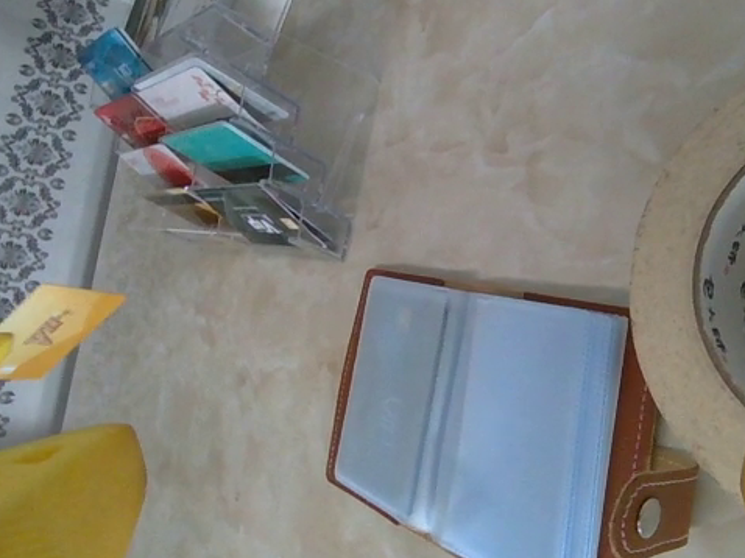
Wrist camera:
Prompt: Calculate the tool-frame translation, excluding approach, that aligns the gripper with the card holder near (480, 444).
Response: 0.014 metres right, then 0.098 metres down

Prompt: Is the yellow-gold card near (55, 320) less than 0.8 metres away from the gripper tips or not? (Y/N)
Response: Y

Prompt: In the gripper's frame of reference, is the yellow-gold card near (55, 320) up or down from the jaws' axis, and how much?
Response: 0.126 metres down

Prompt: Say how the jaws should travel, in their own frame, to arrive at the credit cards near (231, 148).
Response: 0.112 metres left, then 0.033 metres down, then 0.245 metres forward

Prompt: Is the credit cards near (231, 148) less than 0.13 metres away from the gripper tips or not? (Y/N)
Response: N

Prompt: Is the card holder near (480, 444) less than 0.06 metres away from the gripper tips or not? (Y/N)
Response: N

